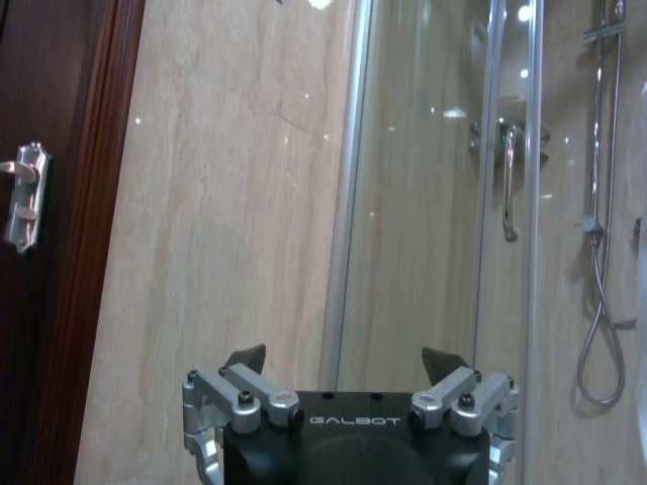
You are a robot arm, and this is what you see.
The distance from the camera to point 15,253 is 545 mm.
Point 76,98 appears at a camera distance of 599 mm.
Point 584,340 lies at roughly 1069 mm from the camera.
